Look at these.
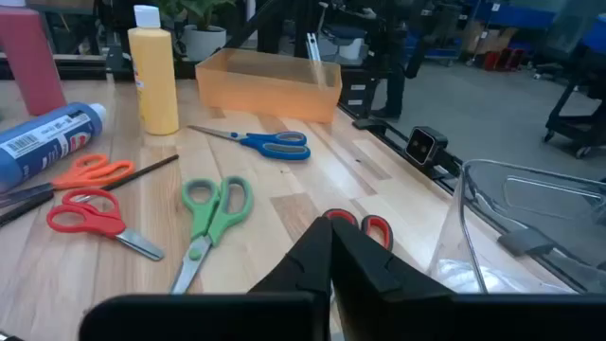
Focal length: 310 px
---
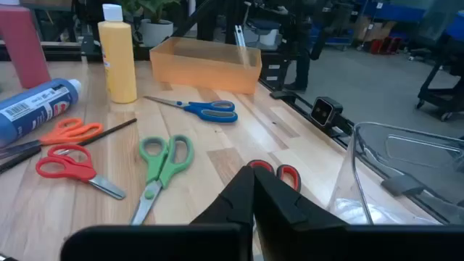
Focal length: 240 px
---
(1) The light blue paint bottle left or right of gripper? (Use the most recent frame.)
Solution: left
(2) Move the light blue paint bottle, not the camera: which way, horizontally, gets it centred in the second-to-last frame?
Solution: right
